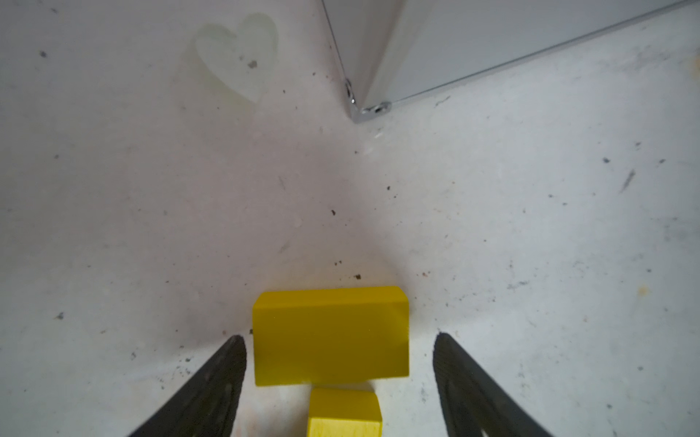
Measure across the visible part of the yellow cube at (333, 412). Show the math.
Real size ≈ 3.0 cm
Edge pixels: (308, 412), (380, 412)
Size in the image = 380 - 308 = 72 px
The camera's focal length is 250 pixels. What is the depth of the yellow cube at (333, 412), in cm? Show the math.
Distance from the camera = focal length × real size / size in the image = 250 × 3.0 / 72 = 10.4 cm
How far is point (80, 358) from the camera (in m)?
0.105
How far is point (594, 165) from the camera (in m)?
0.113
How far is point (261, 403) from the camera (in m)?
0.110
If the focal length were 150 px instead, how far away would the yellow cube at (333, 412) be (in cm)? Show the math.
Distance from the camera = focal length × real size / size in the image = 150 × 3.0 / 72 = 6.2 cm
